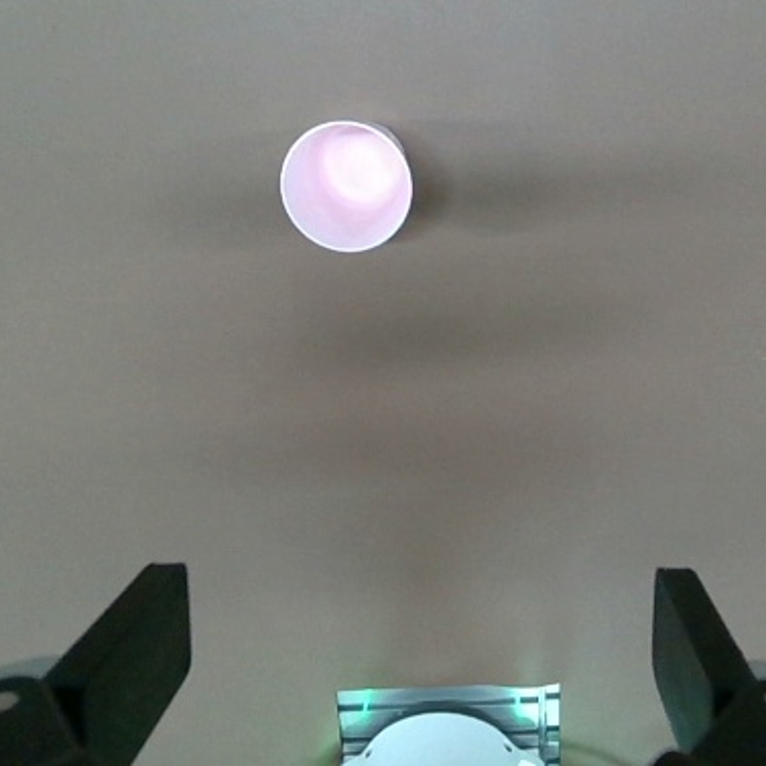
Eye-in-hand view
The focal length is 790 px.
| lateral and vertical gripper move to the pink cup | 7.8 centimeters left and 10.3 centimeters up. |
| the pink cup along-axis offset from fingertips | 37.4 centimeters. |
